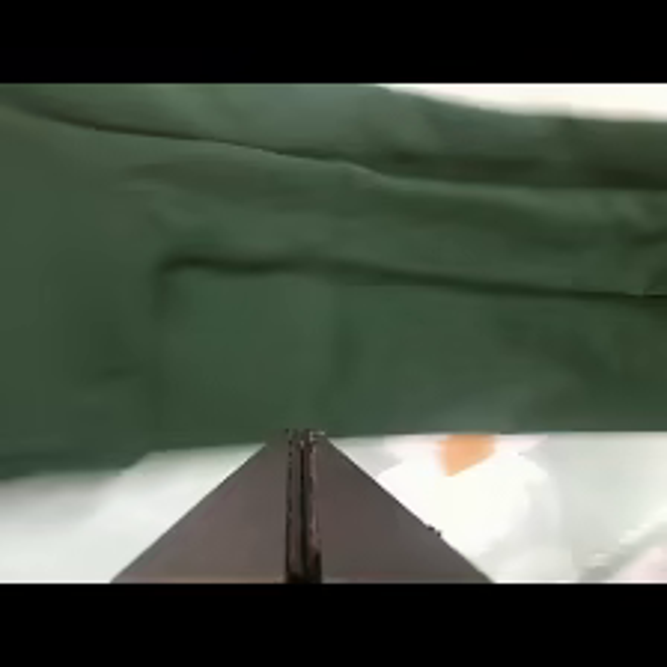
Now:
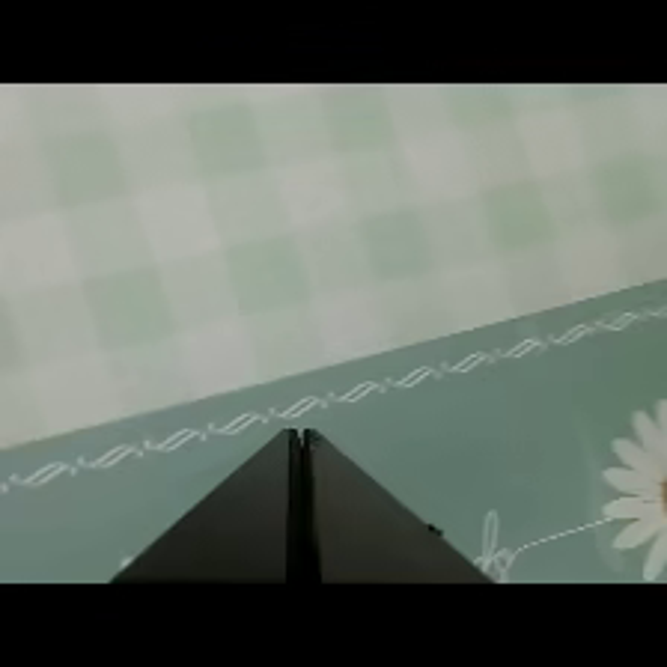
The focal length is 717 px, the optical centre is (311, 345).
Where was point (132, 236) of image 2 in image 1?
out of view
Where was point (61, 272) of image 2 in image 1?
out of view
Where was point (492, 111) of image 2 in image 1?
out of view
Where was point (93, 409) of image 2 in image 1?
out of view
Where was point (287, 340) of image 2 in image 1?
out of view
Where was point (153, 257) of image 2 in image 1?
out of view
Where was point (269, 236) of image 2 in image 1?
out of view
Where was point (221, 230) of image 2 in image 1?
out of view
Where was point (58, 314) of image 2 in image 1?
out of view
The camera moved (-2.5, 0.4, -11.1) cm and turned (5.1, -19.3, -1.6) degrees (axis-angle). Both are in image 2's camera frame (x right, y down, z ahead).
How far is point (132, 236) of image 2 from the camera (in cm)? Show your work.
Same point in image 1: out of view, so can't triangulate
Depth by eye ≈ 38.3 cm
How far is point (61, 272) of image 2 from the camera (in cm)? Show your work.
Same point in image 1: out of view, so can't triangulate
Depth by eye ≈ 37.5 cm
